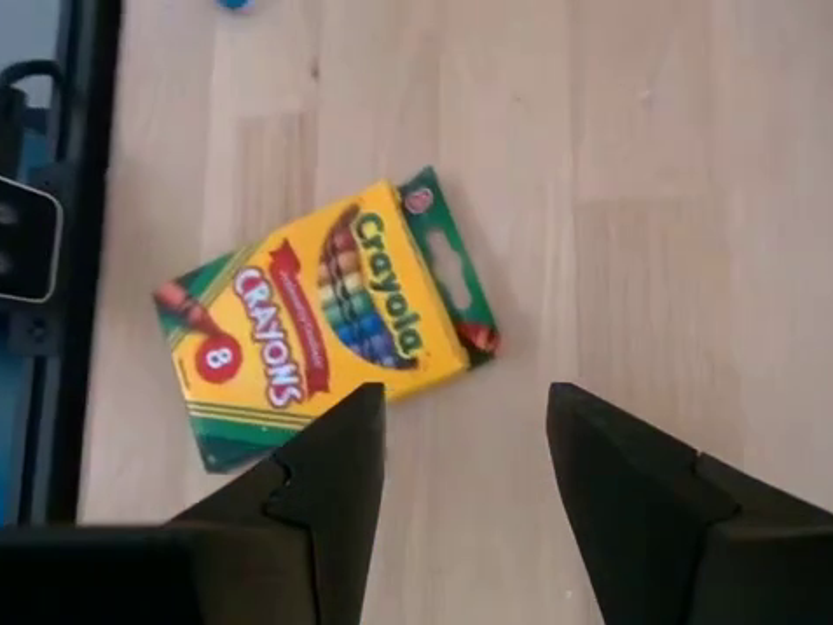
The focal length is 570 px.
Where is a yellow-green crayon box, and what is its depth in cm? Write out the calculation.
Location: (315, 313)
Endpoints: (179, 377), (466, 259)
Span in pixels = sqrt((466 - 179)^2 + (377 - 259)^2) = 310 px
Physical span ≈ 10.9 cm
Depth = focal length * physical span / span in pixels = 570 * 10.9 / 310 = 20.0 cm
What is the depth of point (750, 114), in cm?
18.1
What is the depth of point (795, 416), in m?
0.168
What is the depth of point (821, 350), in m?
0.168
